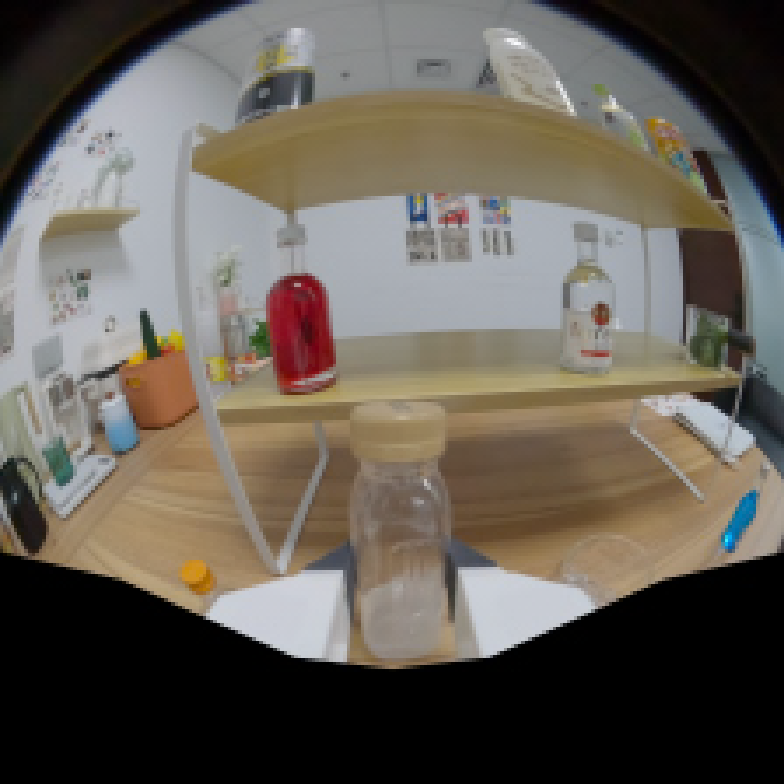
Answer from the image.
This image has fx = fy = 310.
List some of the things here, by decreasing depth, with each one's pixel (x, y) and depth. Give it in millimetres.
- orange storage box: [159, 393], 496 mm
- red liquor bottle: [302, 348], 165 mm
- clear glass bowl: [610, 568], 137 mm
- orange bottle cap: [194, 575], 109 mm

